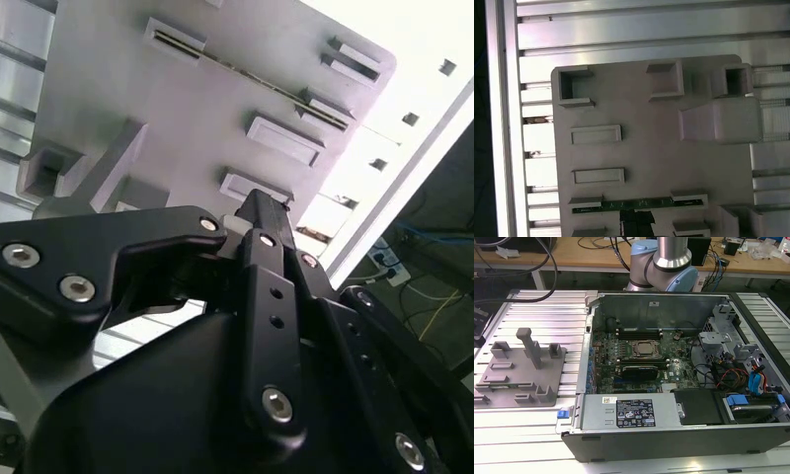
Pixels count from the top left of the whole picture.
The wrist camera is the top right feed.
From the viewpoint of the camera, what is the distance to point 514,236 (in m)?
0.310

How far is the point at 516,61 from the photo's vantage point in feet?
1.029

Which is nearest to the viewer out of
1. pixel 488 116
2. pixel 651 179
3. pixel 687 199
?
pixel 687 199

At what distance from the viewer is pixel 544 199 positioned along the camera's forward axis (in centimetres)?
31.1

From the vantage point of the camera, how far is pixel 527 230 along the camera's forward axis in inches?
12.16

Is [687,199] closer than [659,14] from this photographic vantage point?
Yes

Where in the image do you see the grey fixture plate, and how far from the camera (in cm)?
[654,156], 30.8 cm

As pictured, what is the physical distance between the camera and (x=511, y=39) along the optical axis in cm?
31.4

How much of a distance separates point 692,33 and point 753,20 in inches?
2.86

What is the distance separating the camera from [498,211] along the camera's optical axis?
307 millimetres

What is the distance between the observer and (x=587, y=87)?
0.309 meters

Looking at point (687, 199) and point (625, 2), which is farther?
point (625, 2)

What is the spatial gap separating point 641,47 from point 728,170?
0.560 ft

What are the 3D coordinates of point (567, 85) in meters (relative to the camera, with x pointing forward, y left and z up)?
(0.293, 0.069, 0.035)

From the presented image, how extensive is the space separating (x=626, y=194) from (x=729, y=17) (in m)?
0.236

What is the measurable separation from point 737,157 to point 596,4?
239mm

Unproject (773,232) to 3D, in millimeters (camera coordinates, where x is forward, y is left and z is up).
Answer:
(318, -161, -130)

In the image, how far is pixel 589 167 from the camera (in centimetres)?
30.4
